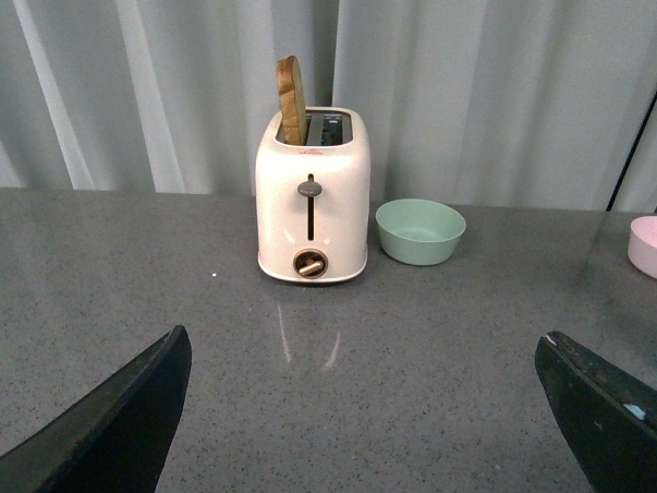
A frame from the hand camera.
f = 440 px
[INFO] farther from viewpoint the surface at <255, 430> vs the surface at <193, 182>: the surface at <193, 182>
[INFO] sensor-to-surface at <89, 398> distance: 2.9 inches
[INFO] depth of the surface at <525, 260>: 23.6 inches
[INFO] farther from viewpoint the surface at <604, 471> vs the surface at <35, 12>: the surface at <35, 12>
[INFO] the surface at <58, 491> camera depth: 2.3 inches
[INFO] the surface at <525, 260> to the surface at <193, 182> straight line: 21.1 inches
